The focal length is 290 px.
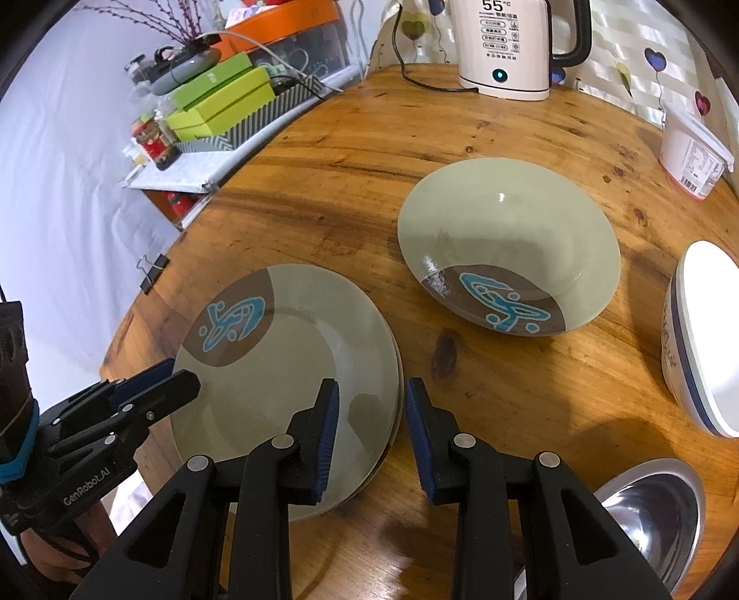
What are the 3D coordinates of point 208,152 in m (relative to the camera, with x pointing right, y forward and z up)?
(-0.302, 0.411, 0.304)

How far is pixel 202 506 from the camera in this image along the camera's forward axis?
0.048m

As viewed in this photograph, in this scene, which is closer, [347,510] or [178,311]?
[347,510]

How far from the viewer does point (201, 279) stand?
0.233 meters

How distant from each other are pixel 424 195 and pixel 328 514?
208 mm

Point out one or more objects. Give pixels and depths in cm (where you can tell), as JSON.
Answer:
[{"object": "matching green bowl", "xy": [508, 231], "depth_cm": 16.5}, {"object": "steel bowl", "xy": [656, 508]}, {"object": "blue band", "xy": [679, 337]}]

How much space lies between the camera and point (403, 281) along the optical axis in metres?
0.177

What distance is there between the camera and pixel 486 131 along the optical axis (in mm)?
237

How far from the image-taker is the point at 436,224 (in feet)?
0.575

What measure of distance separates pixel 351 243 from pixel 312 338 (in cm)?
8.7

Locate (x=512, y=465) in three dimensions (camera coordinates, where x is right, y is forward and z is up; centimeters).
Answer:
(4.2, 6.7, -4.5)

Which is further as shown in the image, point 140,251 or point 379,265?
point 140,251

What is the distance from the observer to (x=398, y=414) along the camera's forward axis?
4.50 inches

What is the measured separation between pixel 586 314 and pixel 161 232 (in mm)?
1228

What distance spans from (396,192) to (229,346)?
0.172 m

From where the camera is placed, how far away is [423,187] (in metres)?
0.187

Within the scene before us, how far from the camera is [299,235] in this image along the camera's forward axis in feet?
0.725

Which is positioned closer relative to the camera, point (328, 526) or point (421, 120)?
point (328, 526)
